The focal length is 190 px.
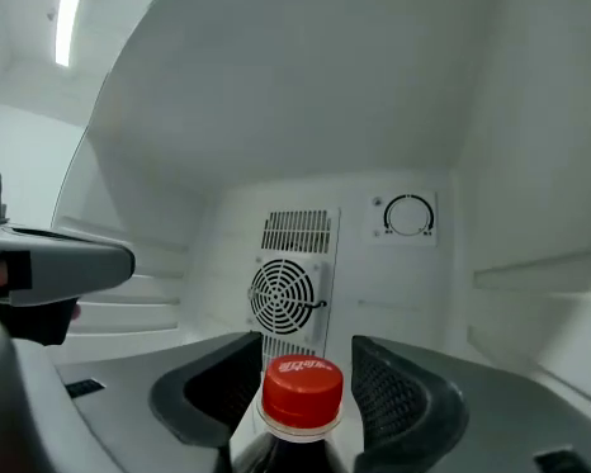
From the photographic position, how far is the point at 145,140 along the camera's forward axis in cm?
16.5

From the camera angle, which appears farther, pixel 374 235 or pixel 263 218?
pixel 263 218

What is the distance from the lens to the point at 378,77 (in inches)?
3.32

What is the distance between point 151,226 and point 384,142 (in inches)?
11.10

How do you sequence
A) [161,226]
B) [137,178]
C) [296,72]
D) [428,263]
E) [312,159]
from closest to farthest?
1. [296,72]
2. [428,263]
3. [312,159]
4. [137,178]
5. [161,226]

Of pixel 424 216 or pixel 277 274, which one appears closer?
pixel 424 216

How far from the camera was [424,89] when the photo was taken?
81 mm

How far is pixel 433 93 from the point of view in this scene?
0.080 metres

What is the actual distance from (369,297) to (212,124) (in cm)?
21.1

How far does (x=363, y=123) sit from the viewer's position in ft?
0.401

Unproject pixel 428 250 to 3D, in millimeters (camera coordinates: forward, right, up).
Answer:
(152, 120, -12)

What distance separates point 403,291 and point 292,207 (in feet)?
0.511

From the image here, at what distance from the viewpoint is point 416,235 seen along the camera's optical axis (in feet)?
0.526

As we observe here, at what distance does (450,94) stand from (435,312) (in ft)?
0.541

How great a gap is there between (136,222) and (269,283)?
0.613ft

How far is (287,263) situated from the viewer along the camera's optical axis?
0.221 m

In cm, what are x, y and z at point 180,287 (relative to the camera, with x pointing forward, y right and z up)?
(26.1, -17.3, -7.5)

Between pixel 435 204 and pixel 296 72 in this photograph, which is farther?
pixel 435 204

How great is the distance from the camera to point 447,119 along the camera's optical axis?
0.093 meters

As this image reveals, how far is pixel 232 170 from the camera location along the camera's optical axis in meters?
0.221

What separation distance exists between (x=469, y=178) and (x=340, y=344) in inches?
7.50

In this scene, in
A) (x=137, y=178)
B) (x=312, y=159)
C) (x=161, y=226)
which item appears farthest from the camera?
(x=161, y=226)

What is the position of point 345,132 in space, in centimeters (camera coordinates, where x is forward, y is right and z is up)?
(13.6, 3.8, 8.1)
